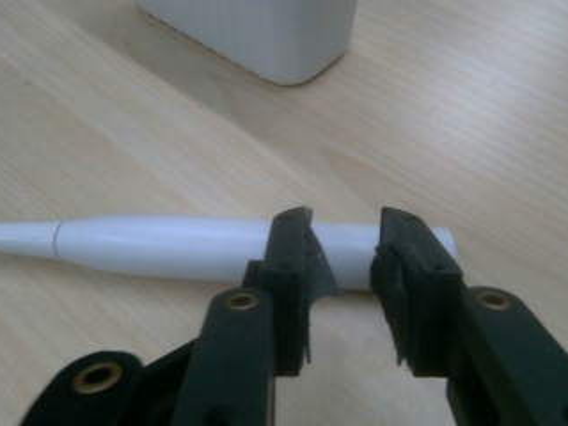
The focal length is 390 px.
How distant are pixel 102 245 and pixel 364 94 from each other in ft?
0.514

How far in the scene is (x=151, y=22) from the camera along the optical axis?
0.835 ft

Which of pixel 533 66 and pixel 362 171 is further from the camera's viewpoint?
pixel 533 66

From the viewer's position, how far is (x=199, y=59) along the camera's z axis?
0.769 ft

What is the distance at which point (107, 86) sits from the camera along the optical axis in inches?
8.75

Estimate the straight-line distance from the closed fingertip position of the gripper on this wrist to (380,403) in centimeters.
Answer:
6.9

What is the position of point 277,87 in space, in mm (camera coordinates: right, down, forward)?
(-3, -72, 222)

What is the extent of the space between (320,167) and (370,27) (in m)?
0.125

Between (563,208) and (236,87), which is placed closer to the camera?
(563,208)

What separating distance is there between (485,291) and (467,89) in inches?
7.48

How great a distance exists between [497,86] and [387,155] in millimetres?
93

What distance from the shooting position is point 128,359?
0.062m

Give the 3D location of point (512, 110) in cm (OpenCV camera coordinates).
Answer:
(13.1, -5.9, 21.2)

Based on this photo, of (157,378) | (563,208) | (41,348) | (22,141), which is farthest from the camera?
(22,141)

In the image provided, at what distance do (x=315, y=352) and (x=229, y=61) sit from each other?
17.5 centimetres

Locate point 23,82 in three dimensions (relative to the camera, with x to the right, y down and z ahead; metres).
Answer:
(-0.145, -0.073, 0.224)

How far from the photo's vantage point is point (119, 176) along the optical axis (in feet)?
0.619

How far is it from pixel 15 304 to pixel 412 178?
17.9 centimetres

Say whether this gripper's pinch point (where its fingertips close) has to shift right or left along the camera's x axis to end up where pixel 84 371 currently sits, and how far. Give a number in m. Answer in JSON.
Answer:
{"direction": "left", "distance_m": 0.046}

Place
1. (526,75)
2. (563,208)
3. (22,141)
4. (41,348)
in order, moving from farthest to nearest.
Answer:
(526,75), (22,141), (563,208), (41,348)

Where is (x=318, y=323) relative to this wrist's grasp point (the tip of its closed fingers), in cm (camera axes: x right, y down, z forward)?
(-0.2, 3.7, 3.9)

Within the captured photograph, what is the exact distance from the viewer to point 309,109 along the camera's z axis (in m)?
0.213

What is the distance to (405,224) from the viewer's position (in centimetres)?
9.4

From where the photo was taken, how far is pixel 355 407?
13.5 cm

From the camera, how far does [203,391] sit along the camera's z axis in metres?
0.052

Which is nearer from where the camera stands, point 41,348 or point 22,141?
point 41,348

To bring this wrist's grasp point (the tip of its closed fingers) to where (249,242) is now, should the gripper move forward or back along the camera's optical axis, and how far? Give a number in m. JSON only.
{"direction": "forward", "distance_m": 0.032}
